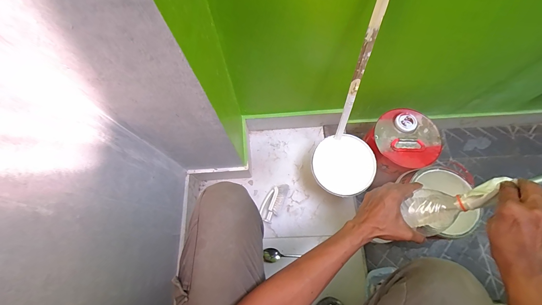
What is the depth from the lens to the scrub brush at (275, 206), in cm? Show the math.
Edges: (285, 184), (263, 221)
Physical size parallel to the image plane ≈ 13.1 cm
Size in pixels = √((285 − 263)² + (221 − 184)²) = 43 px
Focal length ≈ 240 px
Depth = focal length × physical size / size in pixels = 240 × 13.1 / 43 = 73.1 cm
